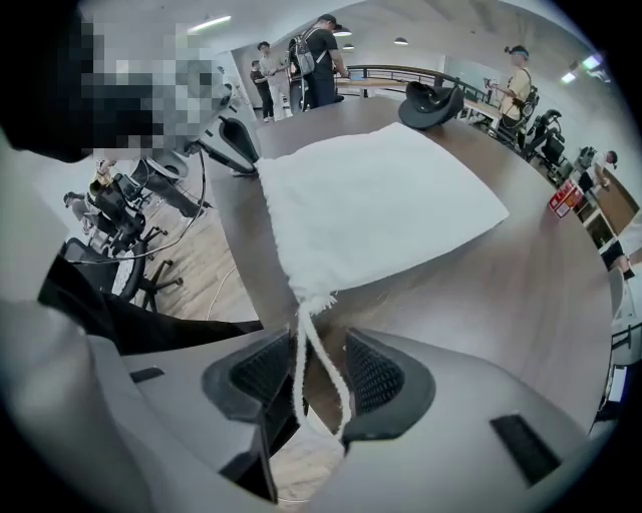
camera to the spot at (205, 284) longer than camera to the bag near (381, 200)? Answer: Yes.
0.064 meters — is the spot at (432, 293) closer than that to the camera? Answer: No.
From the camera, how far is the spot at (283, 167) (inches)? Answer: 8.1 inches.
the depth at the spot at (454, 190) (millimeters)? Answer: 144 millimeters.
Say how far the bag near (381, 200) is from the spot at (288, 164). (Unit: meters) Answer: 0.148 meters.
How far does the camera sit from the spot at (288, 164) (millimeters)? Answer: 208 millimeters.
